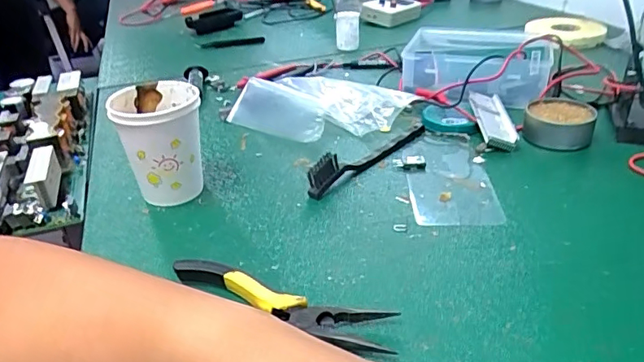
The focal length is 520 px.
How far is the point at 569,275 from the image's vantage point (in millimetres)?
352

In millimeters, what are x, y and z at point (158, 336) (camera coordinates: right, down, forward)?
(-70, 66, 220)

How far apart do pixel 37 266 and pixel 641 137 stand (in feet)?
1.71

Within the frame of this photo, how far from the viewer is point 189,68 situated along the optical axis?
0.70 m

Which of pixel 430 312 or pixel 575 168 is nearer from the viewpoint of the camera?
pixel 430 312

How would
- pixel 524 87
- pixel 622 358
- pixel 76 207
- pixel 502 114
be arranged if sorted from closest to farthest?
1. pixel 622 358
2. pixel 76 207
3. pixel 502 114
4. pixel 524 87

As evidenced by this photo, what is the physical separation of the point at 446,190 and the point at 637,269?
15.2 centimetres

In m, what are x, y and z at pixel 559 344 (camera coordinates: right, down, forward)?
(0.136, 0.094, 0.297)

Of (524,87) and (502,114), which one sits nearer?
(502,114)

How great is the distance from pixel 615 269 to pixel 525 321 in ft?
0.29

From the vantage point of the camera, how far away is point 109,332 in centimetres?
23.2

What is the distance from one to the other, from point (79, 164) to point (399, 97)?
0.34 metres

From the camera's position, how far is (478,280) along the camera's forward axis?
0.35 meters

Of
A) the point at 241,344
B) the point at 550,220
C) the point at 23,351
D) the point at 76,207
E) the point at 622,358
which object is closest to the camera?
the point at 241,344

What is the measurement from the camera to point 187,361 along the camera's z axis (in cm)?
20.7

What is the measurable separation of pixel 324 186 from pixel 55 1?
2.08 meters

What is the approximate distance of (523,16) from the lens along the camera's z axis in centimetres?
102.5

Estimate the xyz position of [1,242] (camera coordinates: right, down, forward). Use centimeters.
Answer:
(-18.6, 3.6, 29.7)

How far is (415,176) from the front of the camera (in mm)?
473

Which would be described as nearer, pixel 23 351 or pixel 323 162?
pixel 23 351

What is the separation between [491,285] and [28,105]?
1.792 feet

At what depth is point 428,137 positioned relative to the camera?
53.8 cm

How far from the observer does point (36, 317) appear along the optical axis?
0.25 metres
